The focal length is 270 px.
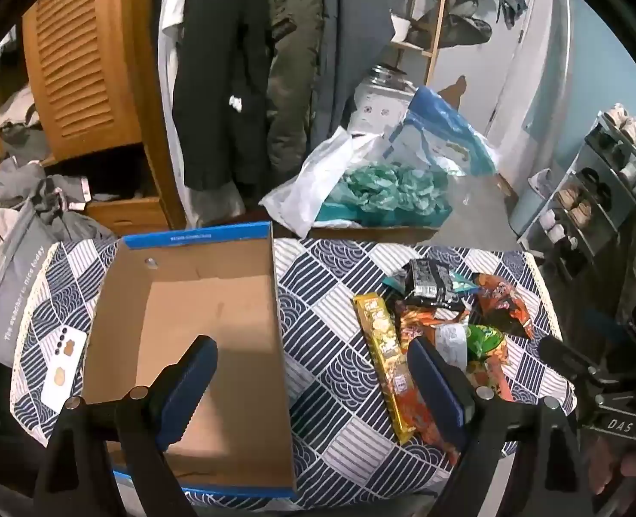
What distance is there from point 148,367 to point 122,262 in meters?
0.152

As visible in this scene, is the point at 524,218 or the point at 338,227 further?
the point at 524,218

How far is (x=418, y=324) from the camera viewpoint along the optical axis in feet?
1.109

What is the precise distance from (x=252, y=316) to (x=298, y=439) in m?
0.182

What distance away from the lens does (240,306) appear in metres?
0.370

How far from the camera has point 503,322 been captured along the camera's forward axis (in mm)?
330

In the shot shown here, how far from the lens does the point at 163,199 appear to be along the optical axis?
2.280ft

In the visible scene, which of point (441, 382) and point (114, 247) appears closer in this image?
point (441, 382)

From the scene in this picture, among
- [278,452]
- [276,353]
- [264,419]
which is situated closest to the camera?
[278,452]

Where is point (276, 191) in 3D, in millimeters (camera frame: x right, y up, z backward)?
(-89, 146, -560)

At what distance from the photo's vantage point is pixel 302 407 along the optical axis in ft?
0.926

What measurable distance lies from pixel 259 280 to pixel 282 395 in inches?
6.94

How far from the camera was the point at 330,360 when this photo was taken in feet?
1.075

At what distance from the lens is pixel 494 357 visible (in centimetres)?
31.1

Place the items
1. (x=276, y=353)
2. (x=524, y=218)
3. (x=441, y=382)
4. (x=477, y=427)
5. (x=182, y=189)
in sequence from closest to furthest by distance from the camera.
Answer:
1. (x=477, y=427)
2. (x=441, y=382)
3. (x=276, y=353)
4. (x=182, y=189)
5. (x=524, y=218)

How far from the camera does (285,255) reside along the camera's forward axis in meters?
0.424

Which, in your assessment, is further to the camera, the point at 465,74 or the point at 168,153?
the point at 465,74

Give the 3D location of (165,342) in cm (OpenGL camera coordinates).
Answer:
(-21.9, -12.0, -32.0)

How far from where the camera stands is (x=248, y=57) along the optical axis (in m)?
0.397

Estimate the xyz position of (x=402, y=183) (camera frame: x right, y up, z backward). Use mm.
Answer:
(186, 166, -545)

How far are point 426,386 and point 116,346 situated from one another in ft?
1.132

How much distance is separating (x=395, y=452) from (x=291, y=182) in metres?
0.524

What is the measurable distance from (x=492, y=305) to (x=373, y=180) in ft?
1.035
